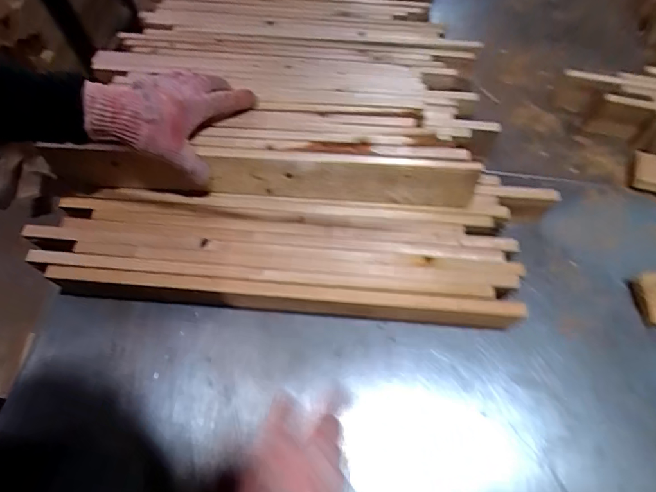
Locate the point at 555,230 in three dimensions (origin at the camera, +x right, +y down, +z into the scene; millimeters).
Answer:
(291, -20, 522)

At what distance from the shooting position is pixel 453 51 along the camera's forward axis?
0.646 metres

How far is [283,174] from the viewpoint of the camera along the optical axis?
1.542 ft

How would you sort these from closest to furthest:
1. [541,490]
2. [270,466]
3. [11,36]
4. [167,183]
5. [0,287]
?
[270,466] → [541,490] → [167,183] → [11,36] → [0,287]

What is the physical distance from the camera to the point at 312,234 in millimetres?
473

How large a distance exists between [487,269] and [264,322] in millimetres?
266

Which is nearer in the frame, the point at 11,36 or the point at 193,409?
the point at 193,409

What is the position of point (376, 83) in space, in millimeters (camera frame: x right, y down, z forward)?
(72, -238, 597)

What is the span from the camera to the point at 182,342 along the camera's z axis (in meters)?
0.474

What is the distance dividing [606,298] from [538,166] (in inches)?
8.57

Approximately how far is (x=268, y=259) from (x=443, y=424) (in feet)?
0.848

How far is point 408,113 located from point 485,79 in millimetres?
295

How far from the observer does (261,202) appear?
1.640ft

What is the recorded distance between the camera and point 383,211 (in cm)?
48.7

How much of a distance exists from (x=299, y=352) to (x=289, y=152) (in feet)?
0.752

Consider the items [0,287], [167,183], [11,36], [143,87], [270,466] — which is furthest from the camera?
[0,287]

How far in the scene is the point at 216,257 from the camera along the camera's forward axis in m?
0.460

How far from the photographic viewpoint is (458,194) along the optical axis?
0.470 m

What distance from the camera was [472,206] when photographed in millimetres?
480

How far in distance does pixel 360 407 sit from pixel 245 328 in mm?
161

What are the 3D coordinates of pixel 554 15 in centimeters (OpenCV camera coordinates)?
(42.4, -43.3, 76.3)

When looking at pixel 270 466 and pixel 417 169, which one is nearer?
pixel 270 466

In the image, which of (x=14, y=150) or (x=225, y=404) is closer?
(x=225, y=404)
